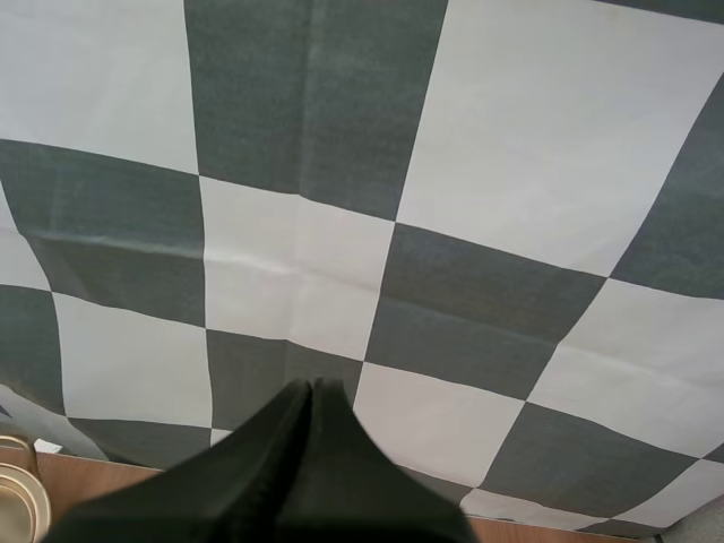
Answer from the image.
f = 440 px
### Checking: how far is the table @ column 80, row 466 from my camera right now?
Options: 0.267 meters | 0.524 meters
0.524 meters

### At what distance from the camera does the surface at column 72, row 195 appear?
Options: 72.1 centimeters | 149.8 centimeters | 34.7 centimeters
34.7 centimeters

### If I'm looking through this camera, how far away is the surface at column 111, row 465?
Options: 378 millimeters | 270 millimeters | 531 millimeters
531 millimeters

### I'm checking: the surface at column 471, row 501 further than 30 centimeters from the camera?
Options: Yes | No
Yes

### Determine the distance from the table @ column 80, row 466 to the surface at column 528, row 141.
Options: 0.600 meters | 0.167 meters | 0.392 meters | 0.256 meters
0.600 meters

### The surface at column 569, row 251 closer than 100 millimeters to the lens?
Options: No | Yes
No

